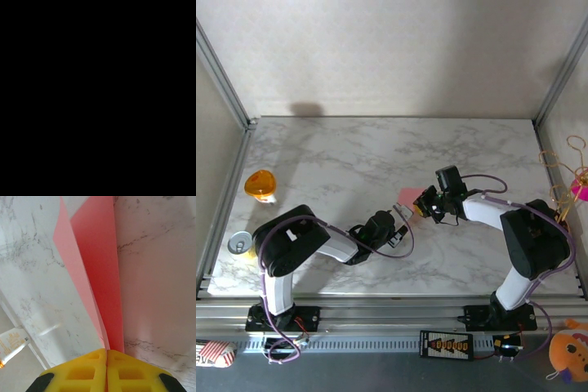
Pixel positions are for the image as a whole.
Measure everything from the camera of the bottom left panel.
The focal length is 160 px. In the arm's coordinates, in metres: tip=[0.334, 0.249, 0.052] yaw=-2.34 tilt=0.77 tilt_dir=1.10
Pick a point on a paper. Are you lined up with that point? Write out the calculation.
Paper: at (98, 274)
Spot straight below the gripper: (144, 320)
Gap right in the image ≈ -0.039 m
Gap up in the image ≈ 0.026 m
Image right, in the arm's axes = (cos(yaw), sin(yaw)) = (cos(-2.34), sin(-2.34)) = (-0.696, -0.718)
Image up, in the arm's axes = (-sin(yaw), cos(yaw)) = (0.718, -0.696)
Move = gap right × image right + gap up × image up = -0.039 × (-0.696, -0.718) + 0.026 × (0.718, -0.696) = (0.046, 0.010) m
Target = tip + move = (0.334, 0.249) + (0.046, 0.010) = (0.380, 0.259) m
Distance to move = √(0.046² + 0.010²) = 0.047 m
Lined up (within 0.02 m)? 0.047 ≥ 0.02, so no
